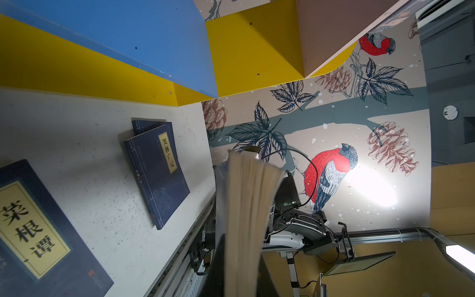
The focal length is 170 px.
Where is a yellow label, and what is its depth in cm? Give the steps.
Position in the image: (164, 137)
Edges: (162, 134), (174, 170)
Size in the image = sqrt((174 - 162)^2 + (170 - 134)^2) = 38 px
Physical size: about 8.9 cm
Distance from the camera = focal length * physical size / size in the image = 170 * 8.9 / 38 = 39.8 cm
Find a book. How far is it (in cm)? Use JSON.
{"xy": [48, 262], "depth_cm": 17.6}
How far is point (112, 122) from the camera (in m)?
0.296
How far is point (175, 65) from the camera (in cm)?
25.4
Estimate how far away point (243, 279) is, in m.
0.063
